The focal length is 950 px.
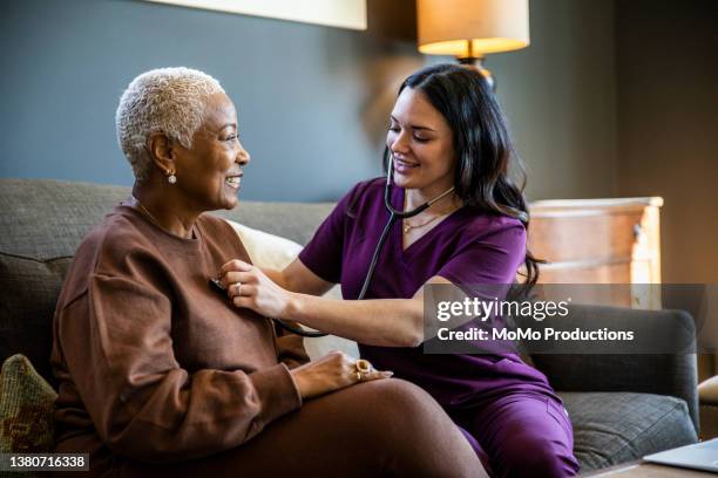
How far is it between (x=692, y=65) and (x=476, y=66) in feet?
4.63

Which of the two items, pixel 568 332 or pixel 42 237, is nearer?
pixel 42 237

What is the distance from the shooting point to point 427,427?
1.36 meters

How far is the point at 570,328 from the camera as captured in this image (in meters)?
2.41

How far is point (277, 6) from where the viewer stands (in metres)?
2.89

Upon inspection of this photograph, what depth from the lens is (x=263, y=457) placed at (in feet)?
4.48

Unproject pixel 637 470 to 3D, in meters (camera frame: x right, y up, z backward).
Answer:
(0.40, -0.34, -1.38)

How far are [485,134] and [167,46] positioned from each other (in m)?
1.11

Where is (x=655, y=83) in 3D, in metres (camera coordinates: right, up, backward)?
(1.34, 0.70, -4.30)

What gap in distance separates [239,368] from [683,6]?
11.0 ft

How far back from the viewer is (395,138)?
1.94 meters

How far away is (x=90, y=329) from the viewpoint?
52.9 inches

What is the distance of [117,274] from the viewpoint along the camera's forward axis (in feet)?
4.51

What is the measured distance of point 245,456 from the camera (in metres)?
1.37

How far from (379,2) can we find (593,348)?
151 cm

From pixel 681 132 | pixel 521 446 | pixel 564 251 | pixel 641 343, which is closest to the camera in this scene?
pixel 521 446

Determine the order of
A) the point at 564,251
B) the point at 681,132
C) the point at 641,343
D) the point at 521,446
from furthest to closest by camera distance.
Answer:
the point at 681,132 → the point at 564,251 → the point at 641,343 → the point at 521,446

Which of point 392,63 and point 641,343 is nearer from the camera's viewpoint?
point 641,343

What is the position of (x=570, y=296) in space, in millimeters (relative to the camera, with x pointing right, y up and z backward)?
(742, -203, -3326)

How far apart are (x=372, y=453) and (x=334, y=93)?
6.43 ft

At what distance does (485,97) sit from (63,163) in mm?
1123

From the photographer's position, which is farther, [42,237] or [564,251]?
[564,251]

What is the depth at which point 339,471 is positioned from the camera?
4.43 feet
